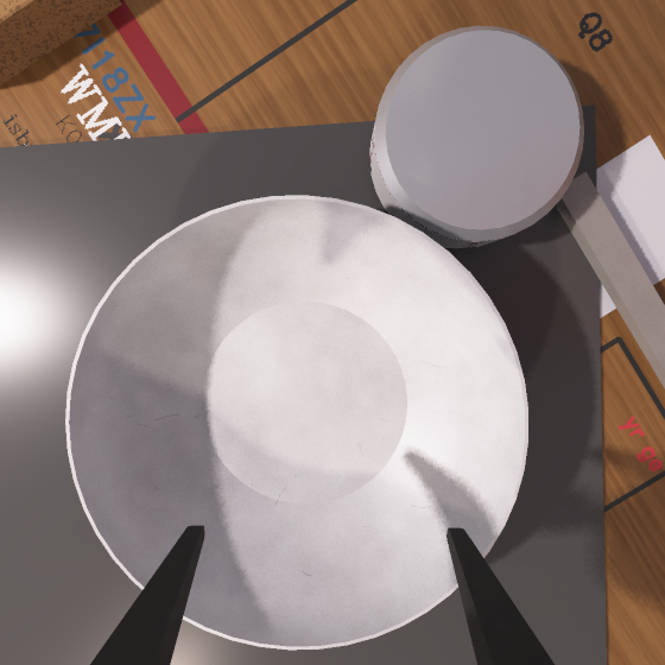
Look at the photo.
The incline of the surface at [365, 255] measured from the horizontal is 42 deg.
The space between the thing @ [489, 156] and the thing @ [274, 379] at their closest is 0.9 cm.
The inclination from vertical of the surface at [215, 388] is 90 deg.
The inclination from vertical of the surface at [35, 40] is 0 deg.
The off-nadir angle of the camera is 4 deg.
